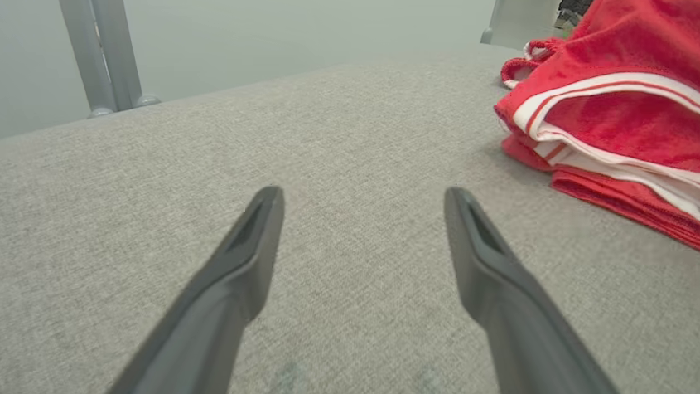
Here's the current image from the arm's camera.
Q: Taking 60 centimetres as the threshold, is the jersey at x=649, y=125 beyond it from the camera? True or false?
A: False
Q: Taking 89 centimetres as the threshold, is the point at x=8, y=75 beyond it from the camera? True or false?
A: False
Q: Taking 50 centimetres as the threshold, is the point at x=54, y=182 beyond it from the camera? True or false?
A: False
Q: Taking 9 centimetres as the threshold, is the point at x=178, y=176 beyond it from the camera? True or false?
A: True
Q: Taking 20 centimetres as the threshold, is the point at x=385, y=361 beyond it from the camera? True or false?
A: False
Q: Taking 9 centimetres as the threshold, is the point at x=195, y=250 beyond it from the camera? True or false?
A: True
